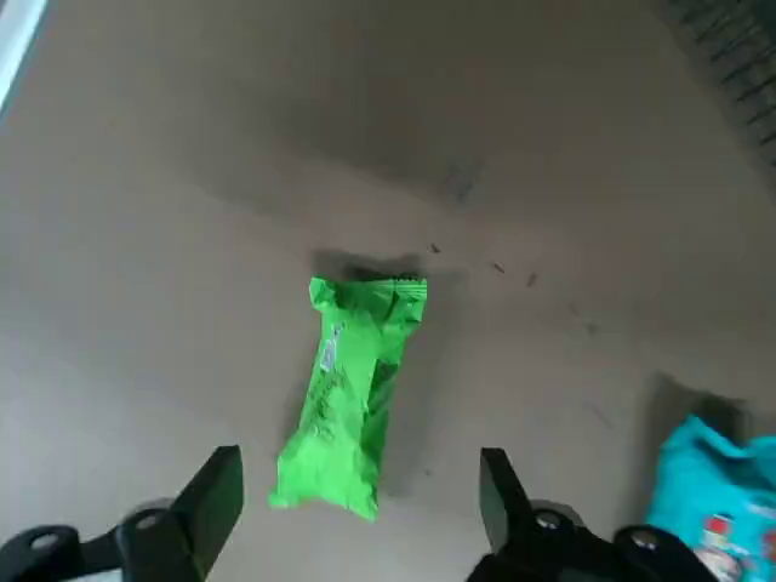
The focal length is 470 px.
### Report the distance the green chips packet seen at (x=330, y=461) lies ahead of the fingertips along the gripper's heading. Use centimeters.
That'd be 6.4 centimeters.

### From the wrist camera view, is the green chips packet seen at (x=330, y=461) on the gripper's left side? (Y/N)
Y

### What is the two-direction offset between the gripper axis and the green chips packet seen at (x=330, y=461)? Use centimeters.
Move 2.0 centimeters to the left and 3.3 centimeters down.

